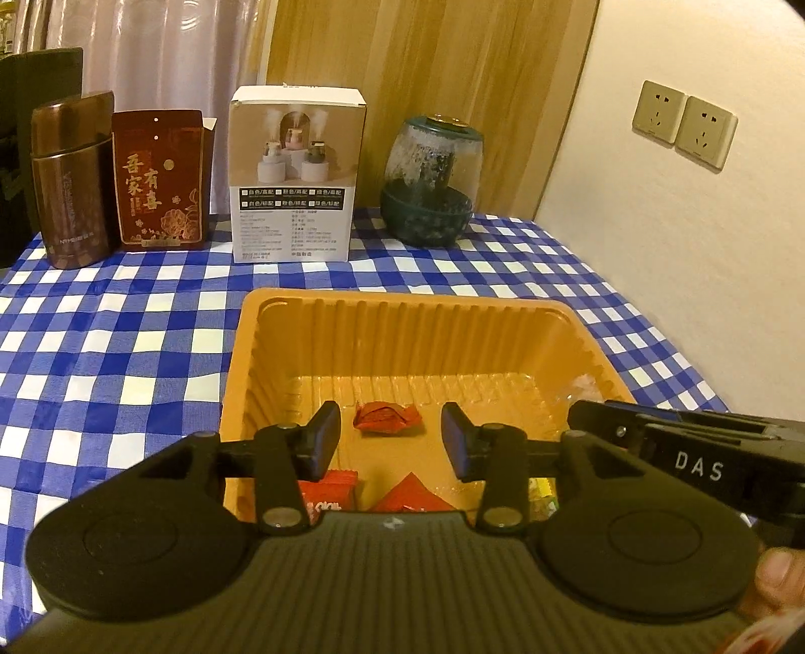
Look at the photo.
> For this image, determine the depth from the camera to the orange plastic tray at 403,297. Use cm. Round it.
28 centimetres
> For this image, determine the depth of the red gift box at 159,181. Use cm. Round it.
33 centimetres
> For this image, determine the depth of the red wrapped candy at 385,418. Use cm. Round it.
25 centimetres
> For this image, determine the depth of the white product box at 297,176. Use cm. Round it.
35 centimetres
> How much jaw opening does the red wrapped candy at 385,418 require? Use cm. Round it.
2 centimetres
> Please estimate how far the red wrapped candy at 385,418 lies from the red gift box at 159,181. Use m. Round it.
0.34 metres
